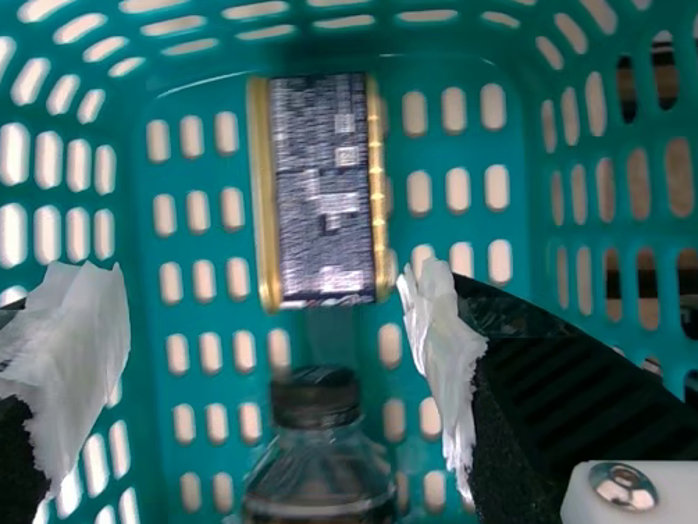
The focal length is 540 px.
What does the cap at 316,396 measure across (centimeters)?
Approximately 3.7 cm.
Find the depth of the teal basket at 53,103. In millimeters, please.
Approximately 220 mm.
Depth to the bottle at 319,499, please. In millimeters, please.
Approximately 211 mm.
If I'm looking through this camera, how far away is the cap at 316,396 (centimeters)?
Approximately 22.1 cm.
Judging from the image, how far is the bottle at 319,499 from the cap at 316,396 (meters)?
Approximately 0.040 m.
